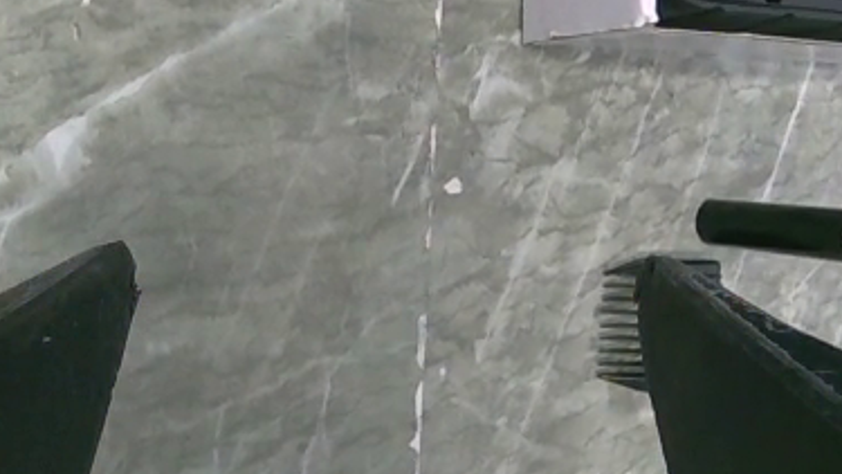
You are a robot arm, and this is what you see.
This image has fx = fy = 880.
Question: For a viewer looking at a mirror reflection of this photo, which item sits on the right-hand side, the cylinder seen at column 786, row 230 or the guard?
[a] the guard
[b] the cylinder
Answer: a

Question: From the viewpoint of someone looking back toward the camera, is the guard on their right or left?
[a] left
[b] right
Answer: a

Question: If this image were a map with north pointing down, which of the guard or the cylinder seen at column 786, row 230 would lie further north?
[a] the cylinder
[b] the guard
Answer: b

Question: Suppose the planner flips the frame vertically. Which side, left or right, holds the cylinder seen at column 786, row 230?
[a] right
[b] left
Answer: a

